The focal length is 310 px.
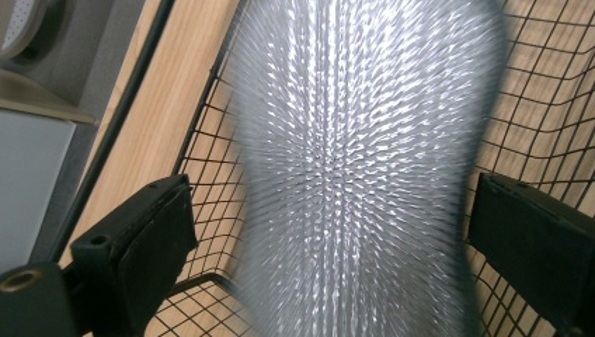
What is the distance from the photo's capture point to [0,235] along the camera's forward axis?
1.034 meters

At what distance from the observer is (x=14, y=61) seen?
1.433 meters

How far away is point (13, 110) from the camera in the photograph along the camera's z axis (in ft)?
3.151

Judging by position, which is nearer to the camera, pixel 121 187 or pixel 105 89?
pixel 121 187

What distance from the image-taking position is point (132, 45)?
28.1 centimetres

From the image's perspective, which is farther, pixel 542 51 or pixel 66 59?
pixel 66 59

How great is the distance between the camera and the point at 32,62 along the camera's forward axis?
1.381 metres

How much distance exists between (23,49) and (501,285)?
1.960 m

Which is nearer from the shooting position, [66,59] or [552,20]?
[552,20]

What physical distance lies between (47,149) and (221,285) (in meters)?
1.172

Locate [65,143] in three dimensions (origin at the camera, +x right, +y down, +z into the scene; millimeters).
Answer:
(-843, -90, 1095)

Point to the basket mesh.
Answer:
(547, 84)

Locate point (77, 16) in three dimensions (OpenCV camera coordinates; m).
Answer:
(-0.922, -0.640, 1.267)

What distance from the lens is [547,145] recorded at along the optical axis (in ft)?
0.489

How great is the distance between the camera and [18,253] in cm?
110.4

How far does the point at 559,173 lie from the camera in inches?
5.79

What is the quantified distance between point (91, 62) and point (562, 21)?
147.7cm

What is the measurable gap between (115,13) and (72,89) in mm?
369
